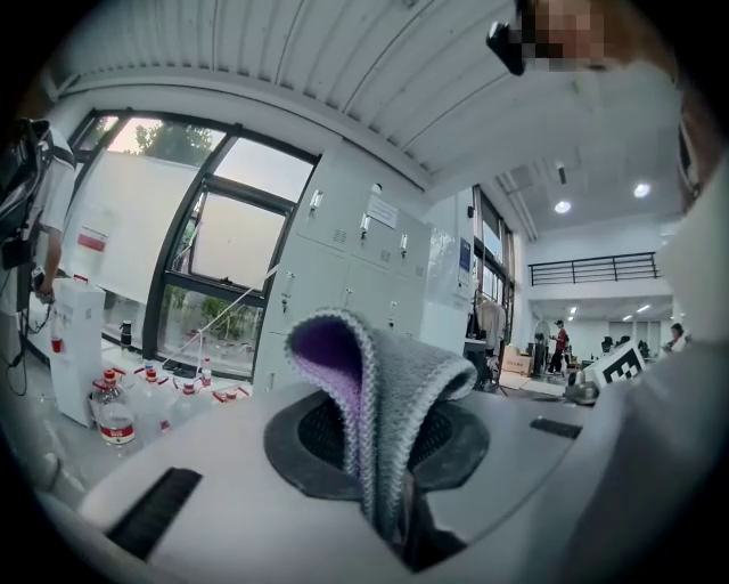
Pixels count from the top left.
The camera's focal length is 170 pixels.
i need the depth for pixel x=441, y=286
In m, please.
1.309 m

how far away is the lockers near x=342, y=273 from the camera in this shot
In m, please.
0.844 m

depth of pixel x=270, y=381
In m, please.
0.638 m

6.4 m — is pixel x=516, y=324 closer than that to the camera?
Yes

What's the depth to pixel x=478, y=324 in m?
2.400 m

